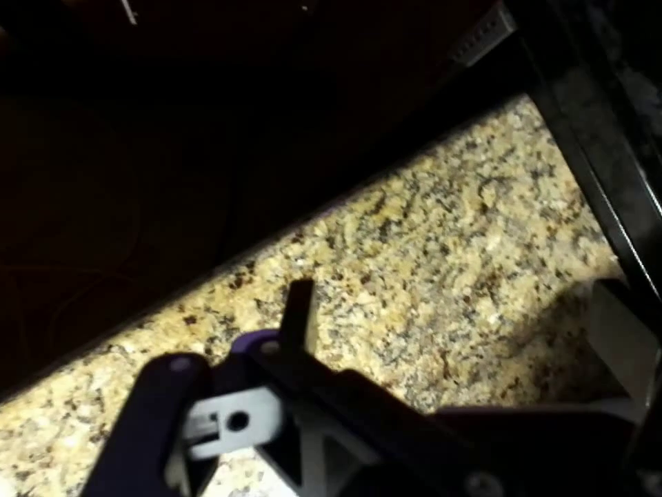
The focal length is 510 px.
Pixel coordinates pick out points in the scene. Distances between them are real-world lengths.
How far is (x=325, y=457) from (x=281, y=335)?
0.03 metres

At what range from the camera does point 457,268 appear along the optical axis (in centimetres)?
34.5

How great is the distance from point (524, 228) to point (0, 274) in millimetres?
1130

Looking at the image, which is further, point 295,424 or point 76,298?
point 76,298

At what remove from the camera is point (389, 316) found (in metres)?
0.34

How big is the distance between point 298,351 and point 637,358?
87 mm

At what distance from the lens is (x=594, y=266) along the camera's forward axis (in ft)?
1.16

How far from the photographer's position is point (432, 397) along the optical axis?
0.34m

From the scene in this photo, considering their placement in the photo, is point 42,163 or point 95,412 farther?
point 42,163

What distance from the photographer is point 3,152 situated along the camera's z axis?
112.1cm

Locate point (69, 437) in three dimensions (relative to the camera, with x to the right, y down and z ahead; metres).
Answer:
(-0.157, 0.114, 0.315)

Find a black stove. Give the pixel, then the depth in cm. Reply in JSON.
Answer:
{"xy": [634, 172], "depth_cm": 30.9}

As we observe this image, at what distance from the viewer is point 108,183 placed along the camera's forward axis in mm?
1150

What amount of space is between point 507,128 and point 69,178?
3.450ft

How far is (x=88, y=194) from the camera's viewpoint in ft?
3.75

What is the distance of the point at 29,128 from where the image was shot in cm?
112.8

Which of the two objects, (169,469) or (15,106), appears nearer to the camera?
(169,469)

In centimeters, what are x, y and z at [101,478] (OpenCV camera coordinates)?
(-3.6, 3.6, 8.1)
